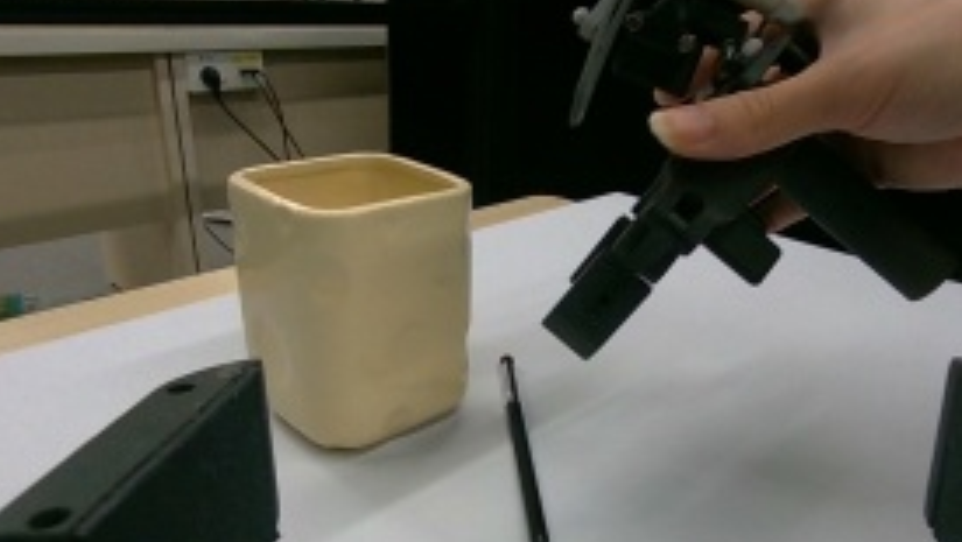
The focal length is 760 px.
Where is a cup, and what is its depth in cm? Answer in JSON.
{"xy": [351, 295], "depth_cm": 29.1}
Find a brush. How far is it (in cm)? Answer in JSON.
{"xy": [522, 473], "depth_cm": 31.9}
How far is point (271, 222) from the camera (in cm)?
29.2
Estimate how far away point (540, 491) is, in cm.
31.7
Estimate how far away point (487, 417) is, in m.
0.37
